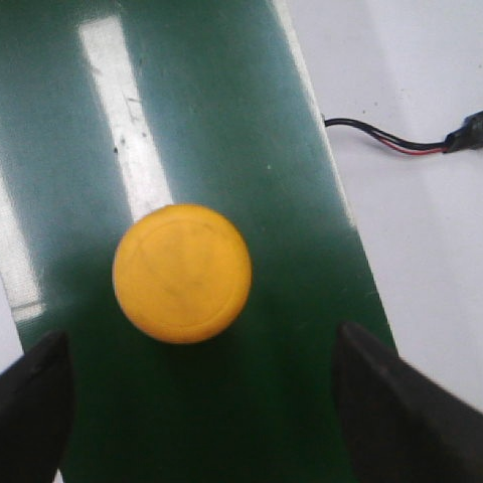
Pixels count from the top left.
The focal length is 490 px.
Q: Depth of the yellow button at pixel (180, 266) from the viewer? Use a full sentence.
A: Seen from the camera, the yellow button at pixel (180, 266) lies at a depth of 0.136m.
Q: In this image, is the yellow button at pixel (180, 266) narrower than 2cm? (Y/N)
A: N
